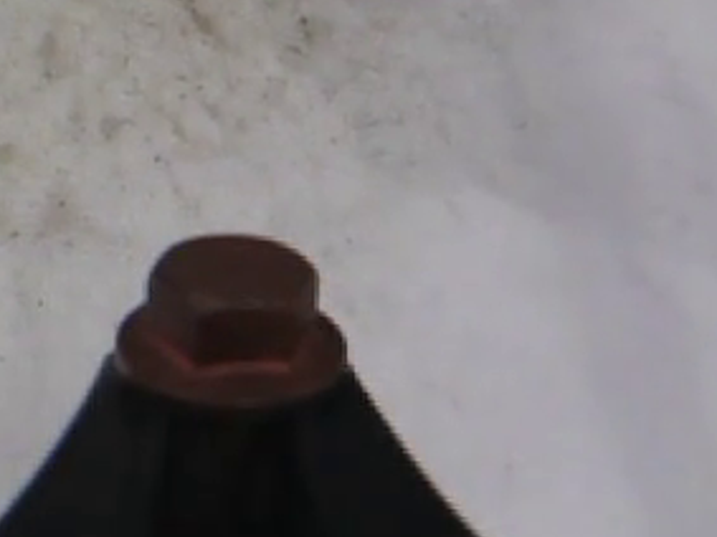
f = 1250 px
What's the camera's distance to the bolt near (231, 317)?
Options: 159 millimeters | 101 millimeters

101 millimeters

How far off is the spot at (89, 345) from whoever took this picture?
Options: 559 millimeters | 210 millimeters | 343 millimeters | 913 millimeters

343 millimeters

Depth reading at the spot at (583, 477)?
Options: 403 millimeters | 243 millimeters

403 millimeters

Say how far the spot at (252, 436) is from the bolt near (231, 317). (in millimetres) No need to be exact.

9 millimeters

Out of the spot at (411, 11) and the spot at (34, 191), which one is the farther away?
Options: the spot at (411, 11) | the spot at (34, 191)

the spot at (411, 11)

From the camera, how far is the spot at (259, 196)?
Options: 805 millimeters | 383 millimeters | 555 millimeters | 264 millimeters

383 millimeters

